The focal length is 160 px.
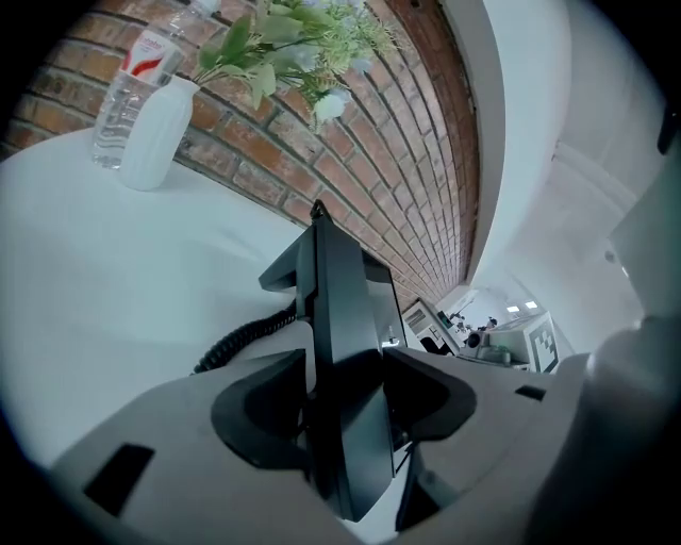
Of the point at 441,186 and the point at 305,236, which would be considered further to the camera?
the point at 441,186

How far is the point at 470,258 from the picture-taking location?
1438mm

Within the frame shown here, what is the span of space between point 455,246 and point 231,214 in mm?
1321

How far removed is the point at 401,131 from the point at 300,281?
47.3 centimetres

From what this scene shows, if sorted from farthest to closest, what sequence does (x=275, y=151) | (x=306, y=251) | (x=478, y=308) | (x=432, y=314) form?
(x=478, y=308) > (x=432, y=314) > (x=275, y=151) > (x=306, y=251)

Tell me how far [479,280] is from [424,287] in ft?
4.83

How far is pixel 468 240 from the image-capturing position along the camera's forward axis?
110.5 centimetres

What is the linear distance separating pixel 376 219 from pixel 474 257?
56.92 inches

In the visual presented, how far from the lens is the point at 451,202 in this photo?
25.45 inches

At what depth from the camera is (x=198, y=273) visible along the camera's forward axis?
114mm

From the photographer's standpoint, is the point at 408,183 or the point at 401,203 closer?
the point at 408,183

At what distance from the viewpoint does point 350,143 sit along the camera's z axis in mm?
310

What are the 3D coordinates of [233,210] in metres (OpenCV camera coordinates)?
(-0.180, -0.102, 0.230)

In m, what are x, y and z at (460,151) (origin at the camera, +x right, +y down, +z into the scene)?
(0.448, -0.453, 0.442)

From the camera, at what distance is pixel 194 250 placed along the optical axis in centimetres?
12.3

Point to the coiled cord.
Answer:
(251, 339)

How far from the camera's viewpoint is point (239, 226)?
21.5 cm

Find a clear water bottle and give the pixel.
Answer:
[123, 95]

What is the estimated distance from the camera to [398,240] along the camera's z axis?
0.66 meters
